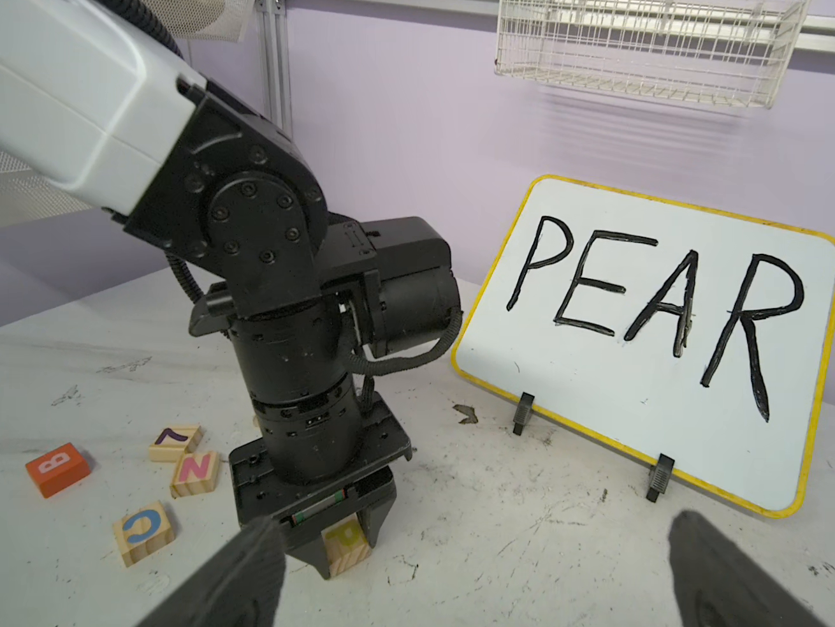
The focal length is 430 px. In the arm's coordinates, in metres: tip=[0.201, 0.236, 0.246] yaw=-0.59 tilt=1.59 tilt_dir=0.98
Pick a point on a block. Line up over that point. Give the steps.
Block: at (59, 468)
Spot straight below the gripper: below the picture
Error right in the picture: about -0.311 m
Error up in the picture: about 0.184 m
Picture right, in the arm's axes = (cos(yaw), sin(yaw)) = (cos(-0.59), sin(-0.59)) = (0.831, -0.556)
Picture up, in the arm's axes = (-sin(yaw), cos(yaw)) = (0.556, 0.831)
Move = error right * picture right + error up * picture up = -0.311 * (0.831, -0.556) + 0.184 * (0.556, 0.831) = (-0.156, 0.326) m
Target = tip + move = (0.201, 0.236) + (-0.156, 0.326) = (0.045, 0.562) m
Length of the move = sqrt((-0.156)^2 + 0.326^2) = 0.361 m
Lined up before the move (within 0.02 m)? 0.361 >= 0.02, so no
